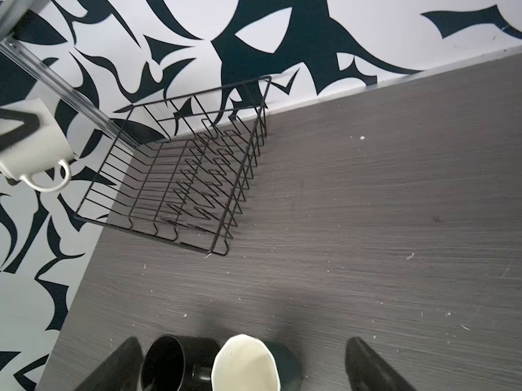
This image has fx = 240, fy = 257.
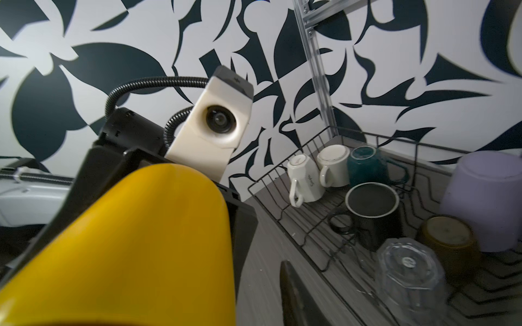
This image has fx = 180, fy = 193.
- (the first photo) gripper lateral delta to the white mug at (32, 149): left by 27.9 cm
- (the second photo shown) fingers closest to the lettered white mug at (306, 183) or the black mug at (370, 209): the black mug
